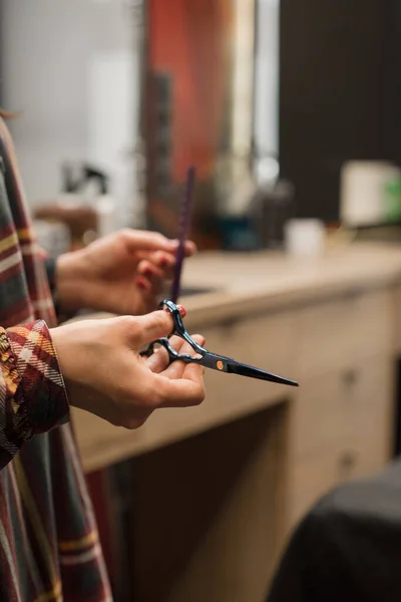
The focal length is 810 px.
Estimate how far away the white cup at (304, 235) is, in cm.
236.7
